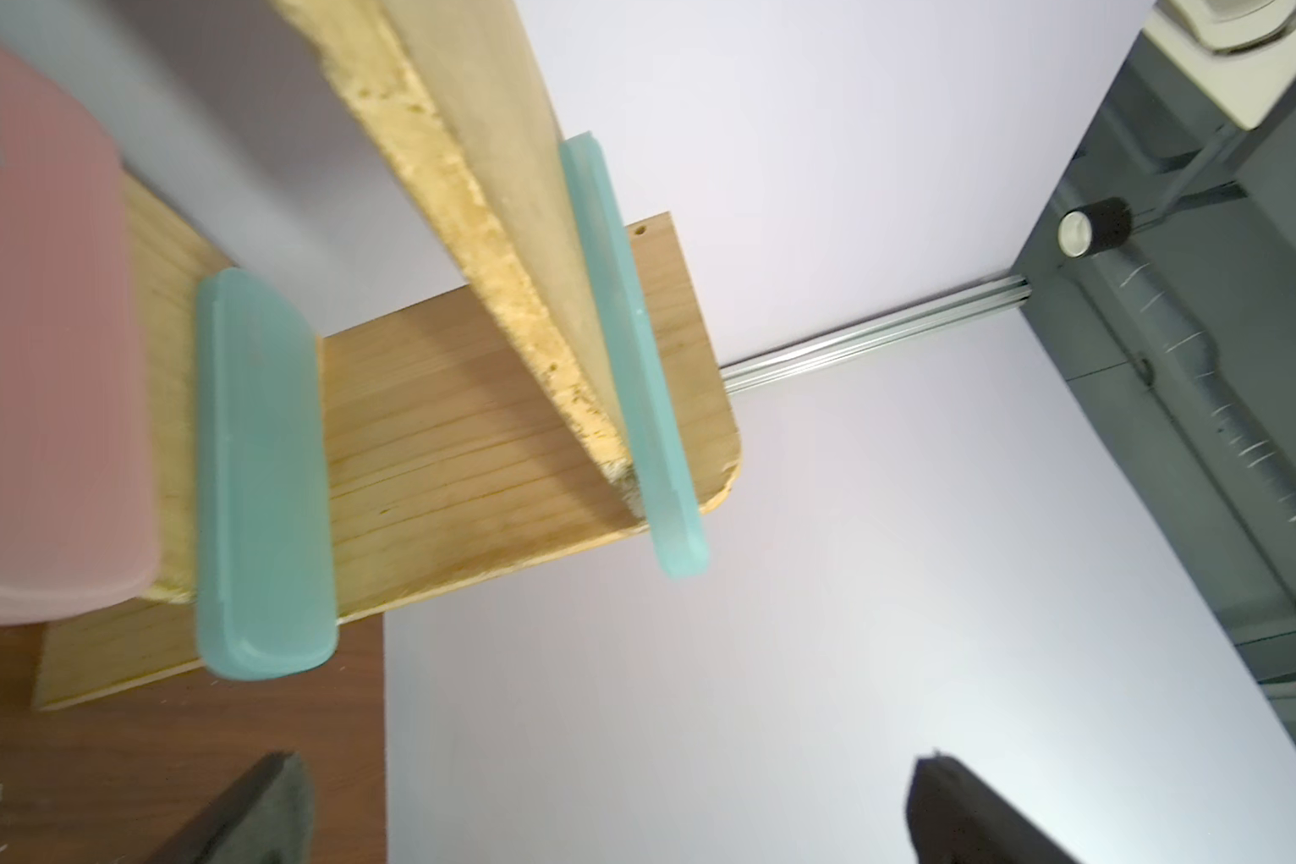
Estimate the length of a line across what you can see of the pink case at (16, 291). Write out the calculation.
Physical size ≈ 21.5 cm
Edges: (15, 58), (19, 622)
Apparent size = √((19 - 15)² + (622 - 58)²) = 564 px
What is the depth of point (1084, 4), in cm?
48.0
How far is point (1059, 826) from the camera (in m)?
0.560
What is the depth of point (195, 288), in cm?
31.5
